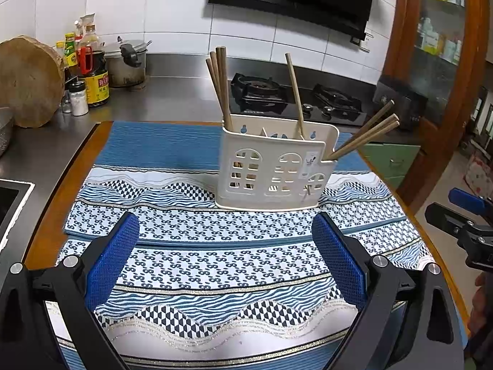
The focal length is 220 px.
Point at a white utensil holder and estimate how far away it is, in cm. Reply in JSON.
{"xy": [269, 168], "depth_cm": 31.4}
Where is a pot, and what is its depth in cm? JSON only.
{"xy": [125, 57], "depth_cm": 71.9}
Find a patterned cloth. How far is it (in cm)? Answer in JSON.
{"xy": [218, 292], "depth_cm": 24.2}
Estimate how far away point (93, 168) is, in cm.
39.4
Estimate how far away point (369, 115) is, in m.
0.962
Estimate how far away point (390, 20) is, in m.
0.960
